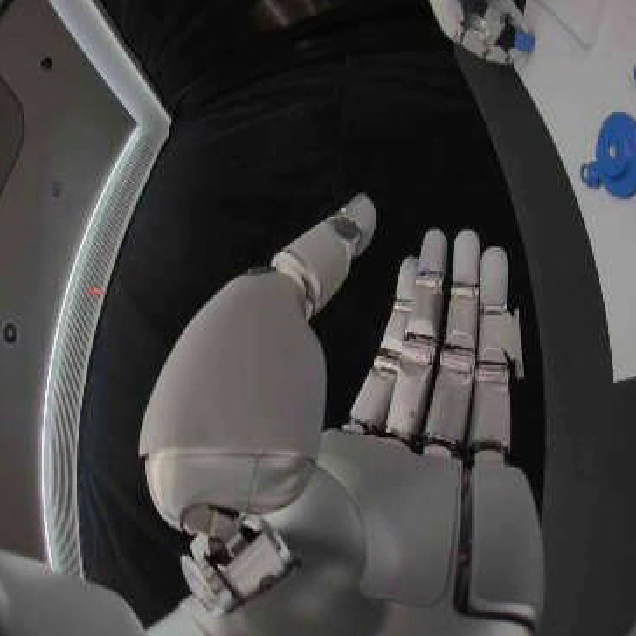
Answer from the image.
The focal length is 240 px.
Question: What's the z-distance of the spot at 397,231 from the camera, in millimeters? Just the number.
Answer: 630

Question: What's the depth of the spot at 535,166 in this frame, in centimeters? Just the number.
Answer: 23.2

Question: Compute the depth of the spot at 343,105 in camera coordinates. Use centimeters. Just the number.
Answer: 86.4

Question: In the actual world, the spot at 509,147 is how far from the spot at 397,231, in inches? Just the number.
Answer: 14.0

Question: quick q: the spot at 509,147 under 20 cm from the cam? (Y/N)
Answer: N

